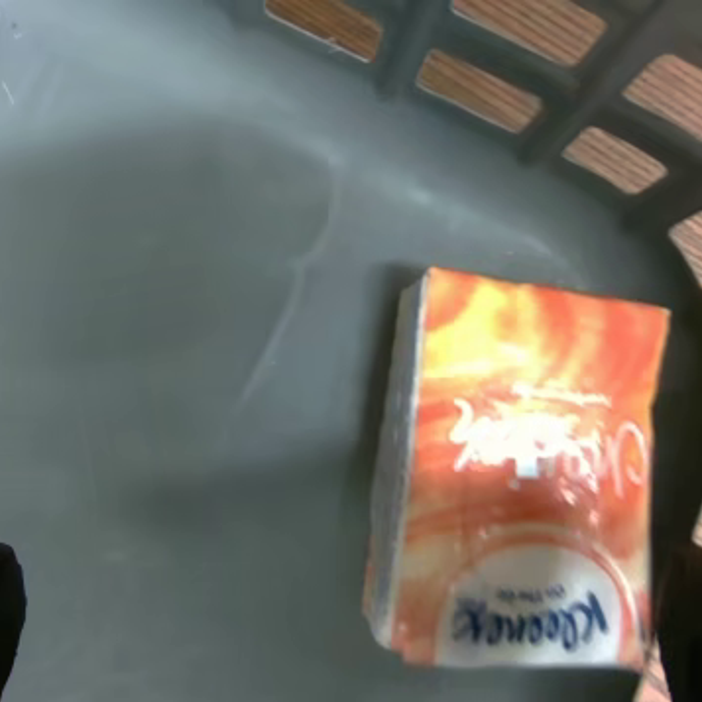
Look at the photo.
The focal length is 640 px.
How deep is the orange packet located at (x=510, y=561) relative to the fingertips, in the gripper's pointing direction in centimetres? No need to be exact.
Answer:
~2 cm
In the left-right direction, how far is the orange packet from the fingers in centimetres? No need to be exact.
Answer:
right: 4 cm
